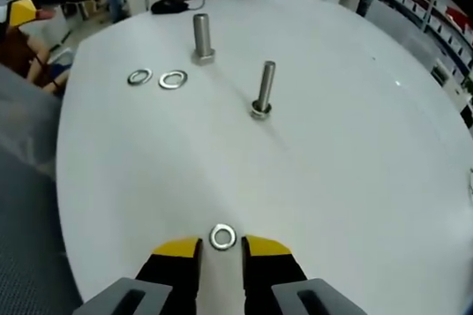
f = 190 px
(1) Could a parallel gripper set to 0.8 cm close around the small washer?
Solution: No
